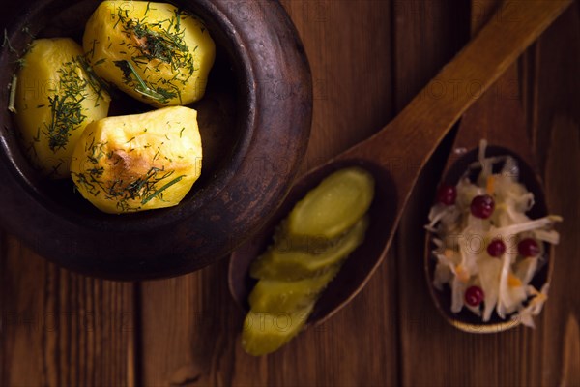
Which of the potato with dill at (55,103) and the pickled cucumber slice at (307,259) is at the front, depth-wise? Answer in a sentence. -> From the camera's viewpoint, the closer of the potato with dill at (55,103) and the pickled cucumber slice at (307,259) is the potato with dill.
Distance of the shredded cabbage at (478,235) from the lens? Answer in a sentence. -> From the lens, the shredded cabbage at (478,235) is about 53.6cm away.
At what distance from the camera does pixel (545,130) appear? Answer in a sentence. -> Along the camera's viewing axis, pixel (545,130) is 55.2cm out.
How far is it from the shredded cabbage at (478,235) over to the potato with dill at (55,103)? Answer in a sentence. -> Measured in 3D, the distance from the shredded cabbage at (478,235) to the potato with dill at (55,103) is 21.6cm.
